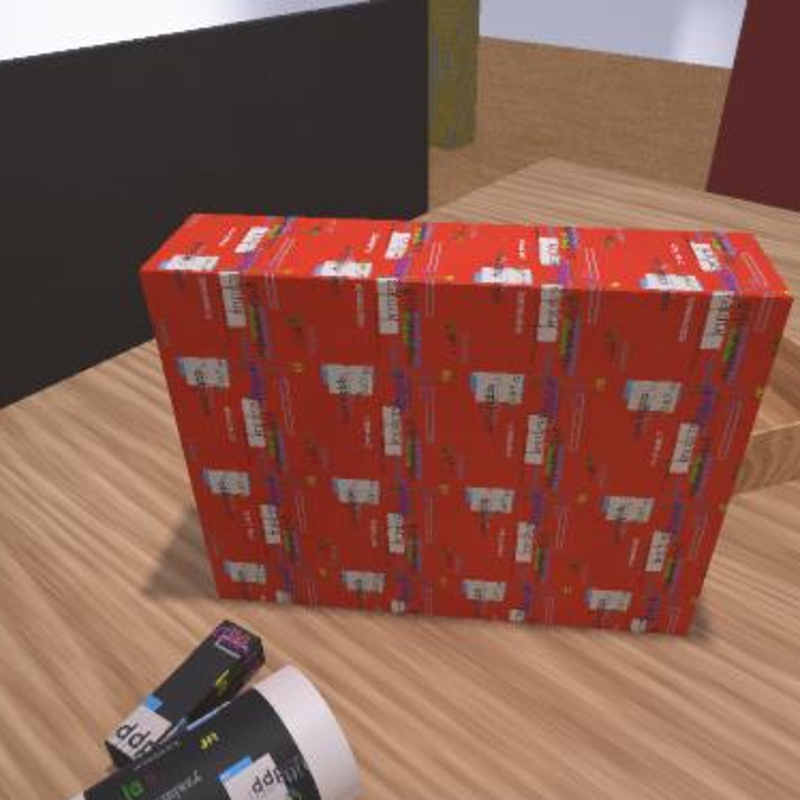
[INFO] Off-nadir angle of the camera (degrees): 55
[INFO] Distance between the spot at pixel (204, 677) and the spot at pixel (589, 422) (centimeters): 18.4
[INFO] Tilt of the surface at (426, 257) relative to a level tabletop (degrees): 0
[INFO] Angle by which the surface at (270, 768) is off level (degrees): 32
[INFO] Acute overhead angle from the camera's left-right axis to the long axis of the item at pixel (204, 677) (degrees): 58
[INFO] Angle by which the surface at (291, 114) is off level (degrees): 90
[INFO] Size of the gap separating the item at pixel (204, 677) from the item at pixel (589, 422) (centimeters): 2.4
